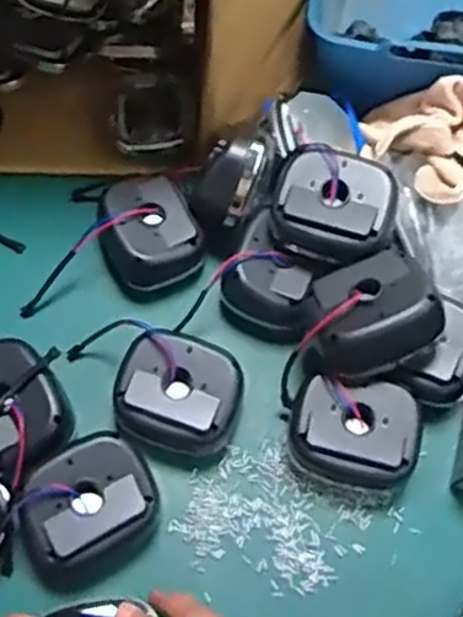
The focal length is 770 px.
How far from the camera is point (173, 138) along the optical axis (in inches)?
33.18

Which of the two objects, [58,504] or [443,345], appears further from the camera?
[443,345]

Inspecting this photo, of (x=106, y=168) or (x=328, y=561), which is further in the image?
(x=106, y=168)

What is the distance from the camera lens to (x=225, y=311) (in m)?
0.79

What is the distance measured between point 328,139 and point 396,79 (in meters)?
0.10

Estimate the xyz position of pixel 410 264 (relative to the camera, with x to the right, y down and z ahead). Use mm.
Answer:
(159, -40, 696)

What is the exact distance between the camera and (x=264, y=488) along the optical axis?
737 millimetres

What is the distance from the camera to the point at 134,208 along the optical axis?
0.78 metres

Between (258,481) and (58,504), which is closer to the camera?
(58,504)

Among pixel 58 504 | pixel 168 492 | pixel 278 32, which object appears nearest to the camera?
pixel 58 504

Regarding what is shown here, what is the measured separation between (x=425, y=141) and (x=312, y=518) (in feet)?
1.25

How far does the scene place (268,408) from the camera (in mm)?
767

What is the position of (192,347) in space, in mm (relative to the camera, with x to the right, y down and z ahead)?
(-36, 35, 718)

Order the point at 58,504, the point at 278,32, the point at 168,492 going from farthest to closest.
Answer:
the point at 278,32
the point at 168,492
the point at 58,504

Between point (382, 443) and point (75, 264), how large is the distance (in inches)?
13.72

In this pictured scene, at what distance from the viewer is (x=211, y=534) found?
2.358 feet

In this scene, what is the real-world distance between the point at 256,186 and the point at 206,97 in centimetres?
10.2

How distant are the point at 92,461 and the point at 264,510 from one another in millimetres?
167

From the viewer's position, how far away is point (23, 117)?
86.8cm

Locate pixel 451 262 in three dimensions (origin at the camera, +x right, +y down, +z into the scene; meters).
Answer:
(0.204, -0.044, 0.729)

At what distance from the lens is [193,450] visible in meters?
0.71

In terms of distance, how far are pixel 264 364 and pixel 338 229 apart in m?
0.16

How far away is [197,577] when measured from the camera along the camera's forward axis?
0.71 metres
